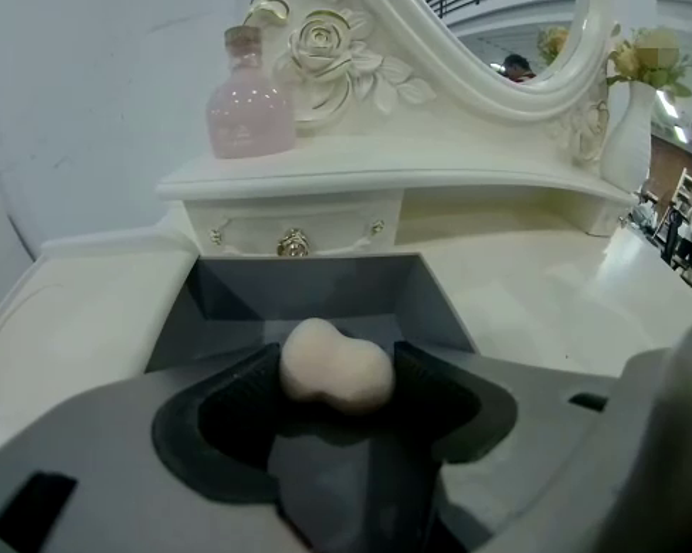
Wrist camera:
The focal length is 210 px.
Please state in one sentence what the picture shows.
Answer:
A gripper holds a pale, rounded, sponge-like object above an open grey box on a white, ornately carved dressing table with a mirror.
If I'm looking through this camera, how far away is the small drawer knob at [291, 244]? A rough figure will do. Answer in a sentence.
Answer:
From the viewpoint of this photo, the small drawer knob at [291, 244] is 14 centimeters away.
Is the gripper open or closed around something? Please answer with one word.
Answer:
Closed
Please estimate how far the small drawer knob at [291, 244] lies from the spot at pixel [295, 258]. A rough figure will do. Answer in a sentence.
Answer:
The distance from the small drawer knob at [291, 244] to the spot at pixel [295, 258] is 3 centimeters.
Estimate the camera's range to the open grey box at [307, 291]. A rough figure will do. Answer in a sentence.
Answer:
The open grey box at [307, 291] appears at a camera distance of 12 centimeters.
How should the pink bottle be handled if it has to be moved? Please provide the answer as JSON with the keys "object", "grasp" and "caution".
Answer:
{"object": "pink bottle", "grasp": "hold it gently but securely around the body and keep it upright", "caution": "do not lift it by the stopper, and treat it as though it may be fragile"}
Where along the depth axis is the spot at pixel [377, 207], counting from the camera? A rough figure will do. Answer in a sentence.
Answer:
Looking through the camera, the spot at pixel [377, 207] is about 15 centimeters away.
